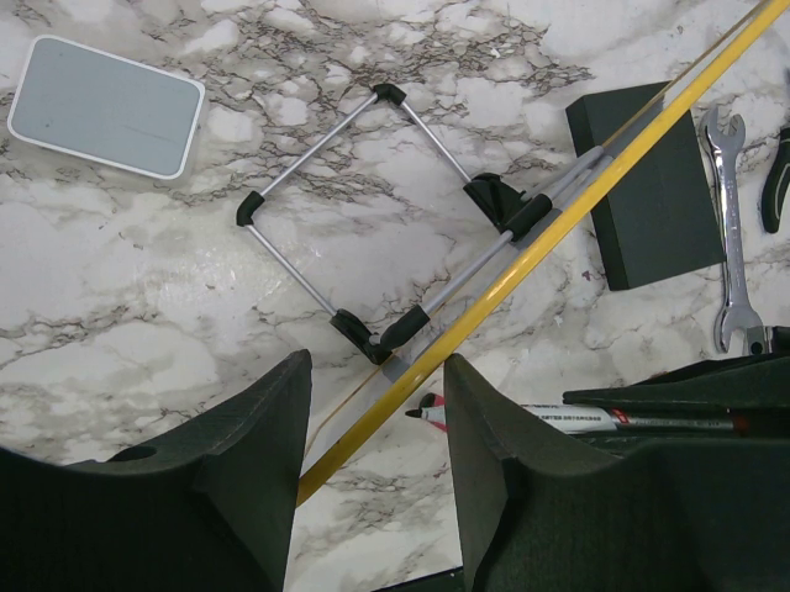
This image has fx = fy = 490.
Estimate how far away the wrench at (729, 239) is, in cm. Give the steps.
True size ≈ 20.3 cm
Edges: (716, 106), (739, 329)
Apparent size = √((739 - 716)² + (329 - 106)²) = 224 px
Depth = focal length × true size / apparent size = 490 × 20.3 / 224 = 44.4 cm
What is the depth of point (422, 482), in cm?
36.6
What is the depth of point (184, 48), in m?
0.336
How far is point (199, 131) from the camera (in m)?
0.336
